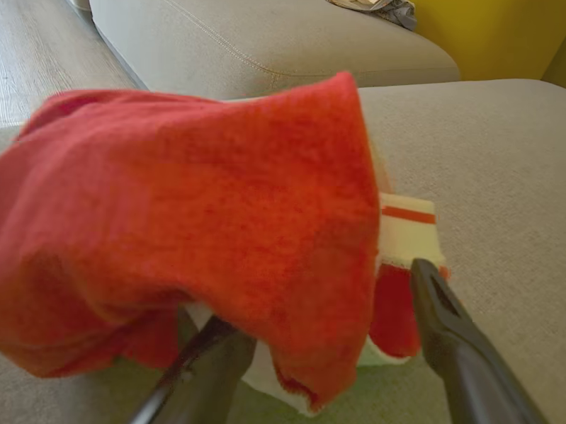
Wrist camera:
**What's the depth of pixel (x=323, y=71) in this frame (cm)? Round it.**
55

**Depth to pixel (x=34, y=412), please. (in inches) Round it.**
6

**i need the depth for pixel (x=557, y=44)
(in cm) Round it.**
74

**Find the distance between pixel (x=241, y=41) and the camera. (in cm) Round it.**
59

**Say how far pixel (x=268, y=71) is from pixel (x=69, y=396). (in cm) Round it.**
47

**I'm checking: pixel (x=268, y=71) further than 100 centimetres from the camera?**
no

